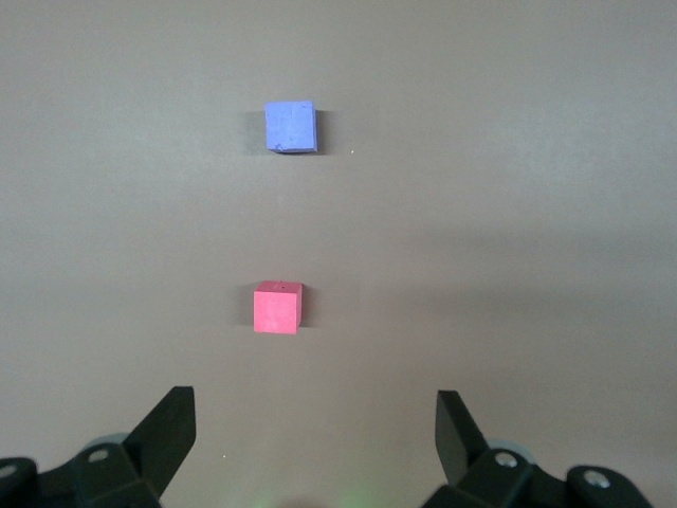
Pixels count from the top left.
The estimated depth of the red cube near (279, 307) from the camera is 57.0 cm.
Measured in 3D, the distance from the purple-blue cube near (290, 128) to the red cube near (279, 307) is 24.0 cm.
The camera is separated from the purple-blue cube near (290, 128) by 52.5 cm.
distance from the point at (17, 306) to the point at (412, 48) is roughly 70.8 cm
